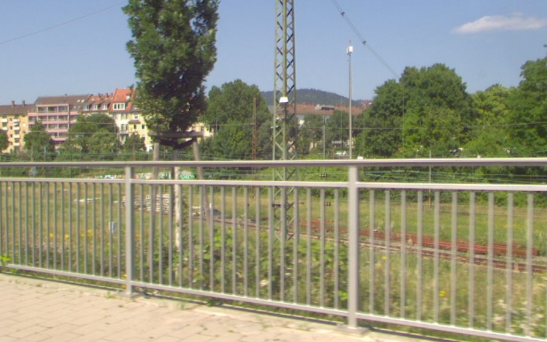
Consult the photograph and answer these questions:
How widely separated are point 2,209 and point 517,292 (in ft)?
103

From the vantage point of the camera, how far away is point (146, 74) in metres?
7.75

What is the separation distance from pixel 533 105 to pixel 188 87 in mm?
78966

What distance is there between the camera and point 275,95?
2214 cm

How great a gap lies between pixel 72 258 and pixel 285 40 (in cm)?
1592

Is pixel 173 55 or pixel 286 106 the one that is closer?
pixel 173 55

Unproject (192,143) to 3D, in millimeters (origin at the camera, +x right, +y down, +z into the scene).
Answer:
(-1097, -356, 8031)

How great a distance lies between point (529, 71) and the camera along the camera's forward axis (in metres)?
80.4

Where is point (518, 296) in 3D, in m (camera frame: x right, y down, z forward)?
(13.17, 6.51, 32.85)

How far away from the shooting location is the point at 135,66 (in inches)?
303

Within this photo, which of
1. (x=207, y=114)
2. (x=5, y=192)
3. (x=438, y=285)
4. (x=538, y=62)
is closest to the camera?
(x=5, y=192)

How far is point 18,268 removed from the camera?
22.9 feet

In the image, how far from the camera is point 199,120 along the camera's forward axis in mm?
8230

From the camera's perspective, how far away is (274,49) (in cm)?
2201

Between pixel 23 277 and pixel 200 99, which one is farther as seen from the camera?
pixel 200 99

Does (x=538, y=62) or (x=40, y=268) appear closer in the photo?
(x=40, y=268)

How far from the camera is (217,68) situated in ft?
25.7

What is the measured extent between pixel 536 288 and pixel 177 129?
110ft

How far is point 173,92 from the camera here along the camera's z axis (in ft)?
25.7

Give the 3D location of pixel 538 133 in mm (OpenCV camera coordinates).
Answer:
(33590, -4536, 77512)

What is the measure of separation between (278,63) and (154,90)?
1457 centimetres

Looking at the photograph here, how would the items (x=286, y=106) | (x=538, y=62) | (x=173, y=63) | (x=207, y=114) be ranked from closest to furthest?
(x=173, y=63) < (x=207, y=114) < (x=286, y=106) < (x=538, y=62)

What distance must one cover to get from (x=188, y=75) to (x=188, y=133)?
2.41 ft
